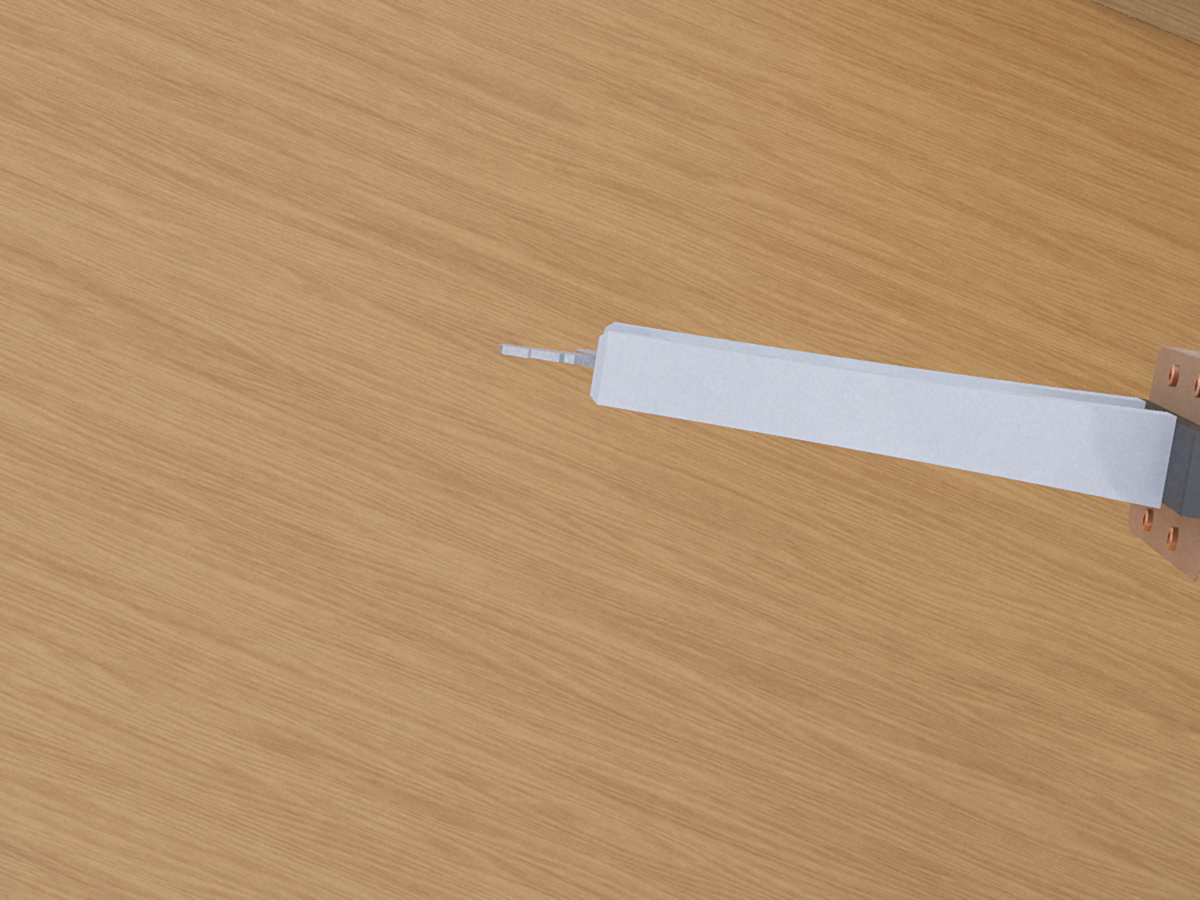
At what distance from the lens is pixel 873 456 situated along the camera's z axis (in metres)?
2.198

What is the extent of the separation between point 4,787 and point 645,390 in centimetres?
127.6

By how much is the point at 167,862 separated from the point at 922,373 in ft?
4.067

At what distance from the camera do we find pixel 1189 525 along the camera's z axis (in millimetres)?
606

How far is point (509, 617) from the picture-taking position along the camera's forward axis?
2008 millimetres

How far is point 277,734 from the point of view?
6.222 ft

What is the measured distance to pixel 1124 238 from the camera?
7.992 feet

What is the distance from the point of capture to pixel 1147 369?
2340 millimetres

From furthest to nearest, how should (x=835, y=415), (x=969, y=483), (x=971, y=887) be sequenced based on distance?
(x=969, y=483) → (x=971, y=887) → (x=835, y=415)

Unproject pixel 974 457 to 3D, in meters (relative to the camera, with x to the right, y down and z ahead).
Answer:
(0.076, 0.002, 0.611)

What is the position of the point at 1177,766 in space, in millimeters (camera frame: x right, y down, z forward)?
(401, 220, 2082)

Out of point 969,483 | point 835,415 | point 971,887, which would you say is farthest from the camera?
point 969,483

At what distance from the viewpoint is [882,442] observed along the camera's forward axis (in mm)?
612

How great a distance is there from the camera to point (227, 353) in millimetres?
2094

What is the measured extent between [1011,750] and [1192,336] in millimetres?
481

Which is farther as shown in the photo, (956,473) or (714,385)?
(956,473)

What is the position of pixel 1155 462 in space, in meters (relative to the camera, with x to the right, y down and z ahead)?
(0.113, 0.003, 0.608)

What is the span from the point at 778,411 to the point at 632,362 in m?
0.032

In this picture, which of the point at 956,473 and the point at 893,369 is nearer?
the point at 893,369

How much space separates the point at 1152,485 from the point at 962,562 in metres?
1.554

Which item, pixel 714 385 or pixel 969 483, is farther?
pixel 969 483

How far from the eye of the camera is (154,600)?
1939mm
